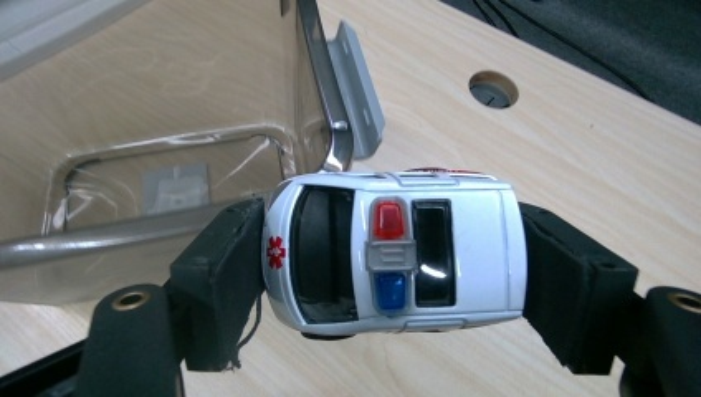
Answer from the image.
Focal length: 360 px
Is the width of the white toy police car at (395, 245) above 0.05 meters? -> no
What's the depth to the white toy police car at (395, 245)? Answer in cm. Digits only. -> 7.3
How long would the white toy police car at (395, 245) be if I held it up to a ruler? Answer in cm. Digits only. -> 5.9
